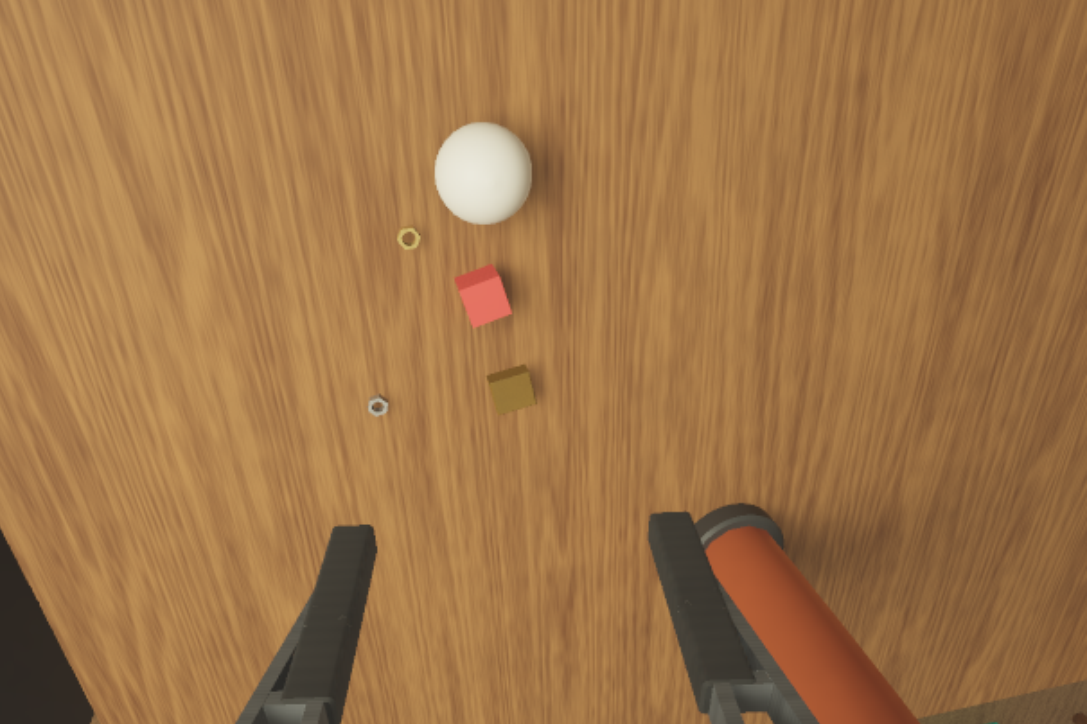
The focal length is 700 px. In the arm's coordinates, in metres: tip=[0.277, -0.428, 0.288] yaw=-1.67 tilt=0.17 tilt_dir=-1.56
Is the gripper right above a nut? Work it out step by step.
Nut: pixel (408, 245)
Spot straight below the gripper: (402, 186)
Error right in the image ≈ -0.001 m
Error up in the image ≈ -0.035 m
Image right, in the arm's axes = (cos(yaw), sin(yaw)) = (cos(-1.67), sin(-1.67)) = (-0.099, -0.995)
Image up, in the arm's axes = (-sin(yaw), cos(yaw)) = (0.995, -0.099)
Move = error right × image right + error up × image up = -0.001 × (-0.099, -0.995) + (-0.035) × (0.995, -0.099) = (-0.035, 0.004) m
New position = tip + move = (0.277, -0.428) + (-0.035, 0.004) = (0.242, -0.424) m
Distance to move = √((-0.035)² + 0.004²) = 0.035 m
Lined up (within 0.02 m)? 0.035 ≥ 0.02, so no
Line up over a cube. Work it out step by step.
Cube: pixel (482, 295)
Spot straight below the gripper: (402, 186)
Error right in the image ≈ 0.042 m
Error up in the image ≈ -0.065 m
Image right, in the arm's axes = (cos(yaw), sin(yaw)) = (cos(-1.67), sin(-1.67)) = (-0.099, -0.995)
Image up, in the arm's axes = (-sin(yaw), cos(yaw)) = (0.995, -0.099)
Move = error right × image right + error up × image up = 0.042 × (-0.099, -0.995) + (-0.065) × (0.995, -0.099) = (-0.069, -0.035) m
New position = tip + move = (0.277, -0.428) + (-0.069, -0.035) = (0.208, -0.463) m
Distance to move = √((-0.069)² + (-0.035)²) = 0.077 m
Lined up before the move (within 0.02 m)? 0.077 ≥ 0.02, so no
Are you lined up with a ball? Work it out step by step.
Ball: pixel (484, 173)
Spot straight below the gripper: (402, 186)
Error right in the image ≈ 0.043 m
Error up in the image ≈ 0.014 m
Image right, in the arm's axes = (cos(yaw), sin(yaw)) = (cos(-1.67), sin(-1.67)) = (-0.099, -0.995)
Image up, in the arm's axes = (-sin(yaw), cos(yaw)) = (0.995, -0.099)
Move = error right × image right + error up × image up = 0.043 × (-0.099, -0.995) + 0.014 × (0.995, -0.099) = (0.010, -0.044) m
New position = tip + move = (0.277, -0.428) + (0.010, -0.044) = (0.287, -0.472) m
Distance to move = √(0.010² + (-0.044)²) = 0.045 m
Lined up (within 0.02 m)? 0.045 ≥ 0.02, so no
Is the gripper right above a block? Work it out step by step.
Block: pixel (511, 388)
Spot straight below the gripper: (402, 186)
Error right in the image ≈ 0.060 m
Error up in the image ≈ -0.140 m
Image right, in the arm's axes = (cos(yaw), sin(yaw)) = (cos(-1.67), sin(-1.67)) = (-0.099, -0.995)
Image up, in the arm's axes = (-sin(yaw), cos(yaw)) = (0.995, -0.099)
Move = error right × image right + error up × image up = 0.060 × (-0.099, -0.995) + (-0.140) × (0.995, -0.099) = (-0.145, -0.046) m
New position = tip + move = (0.277, -0.428) + (-0.145, -0.046) = (0.132, -0.474) m
Distance to move = √((-0.145)² + (-0.046)²) = 0.152 m
Lined up (within 0.02 m)? 0.152 ≥ 0.02, so no
